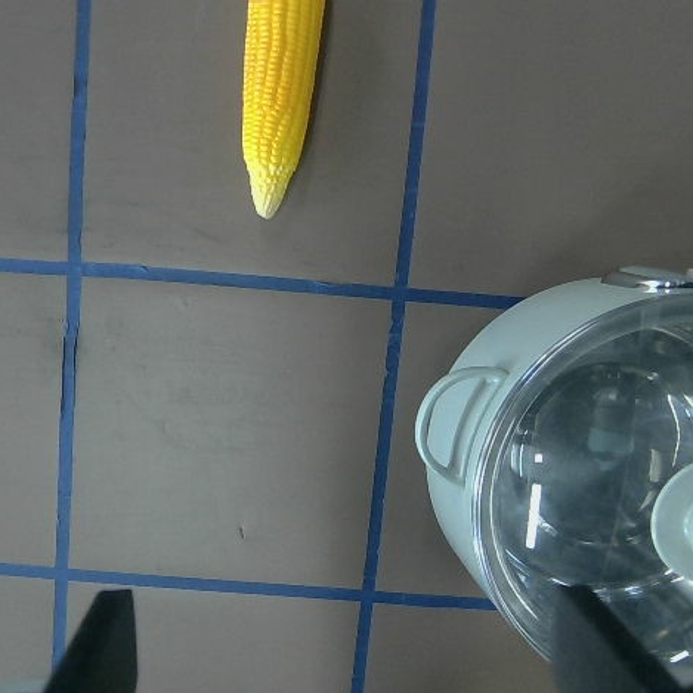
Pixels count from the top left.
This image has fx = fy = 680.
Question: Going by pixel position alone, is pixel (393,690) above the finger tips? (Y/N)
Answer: N.

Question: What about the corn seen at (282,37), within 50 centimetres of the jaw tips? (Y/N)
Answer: Y

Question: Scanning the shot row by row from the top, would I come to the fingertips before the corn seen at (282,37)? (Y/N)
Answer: N.

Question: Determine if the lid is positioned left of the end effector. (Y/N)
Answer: N

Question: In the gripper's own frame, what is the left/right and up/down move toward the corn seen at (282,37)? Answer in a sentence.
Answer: Move 1.4 centimetres left and 23.4 centimetres up.

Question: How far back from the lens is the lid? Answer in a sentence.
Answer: The lid sits 47.3 centimetres from the camera.

